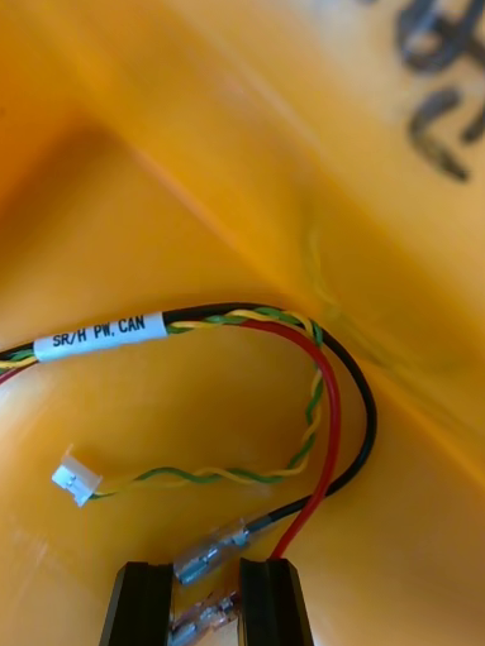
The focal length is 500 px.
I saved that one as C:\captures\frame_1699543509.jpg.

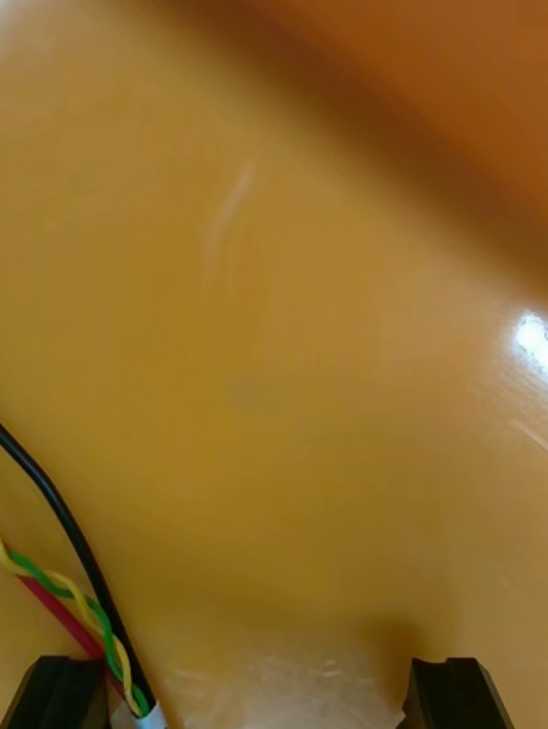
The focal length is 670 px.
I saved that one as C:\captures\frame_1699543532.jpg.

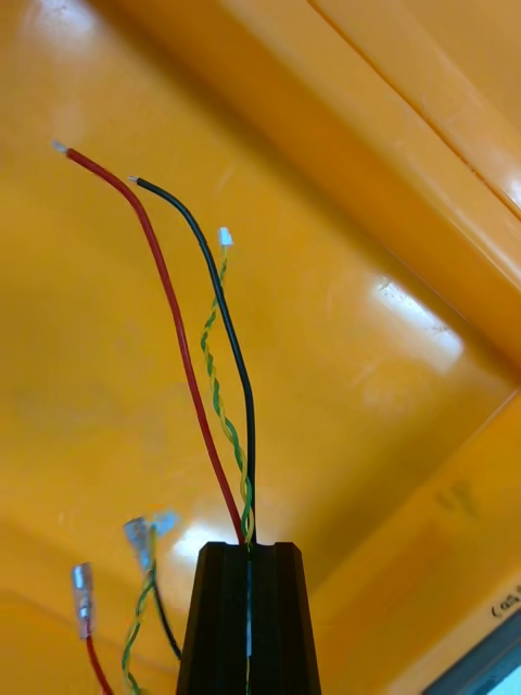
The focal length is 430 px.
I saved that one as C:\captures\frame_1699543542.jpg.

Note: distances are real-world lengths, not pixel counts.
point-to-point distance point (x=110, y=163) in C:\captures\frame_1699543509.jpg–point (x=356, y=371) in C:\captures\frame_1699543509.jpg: 0.060 m
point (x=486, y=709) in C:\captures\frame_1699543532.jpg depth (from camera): 0.089 m
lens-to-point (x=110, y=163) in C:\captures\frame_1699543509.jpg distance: 0.088 m
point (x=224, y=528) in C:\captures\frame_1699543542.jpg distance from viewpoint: 0.232 m
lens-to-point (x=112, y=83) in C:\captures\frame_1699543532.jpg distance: 0.089 m
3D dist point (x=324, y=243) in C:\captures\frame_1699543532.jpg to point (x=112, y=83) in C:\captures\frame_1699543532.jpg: 0.036 m
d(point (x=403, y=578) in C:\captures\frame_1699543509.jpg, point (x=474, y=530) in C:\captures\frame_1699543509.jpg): 0.018 m
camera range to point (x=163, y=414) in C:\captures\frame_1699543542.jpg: 0.210 m
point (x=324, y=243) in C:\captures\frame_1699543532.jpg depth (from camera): 0.095 m
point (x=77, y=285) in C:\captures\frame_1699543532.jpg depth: 0.093 m
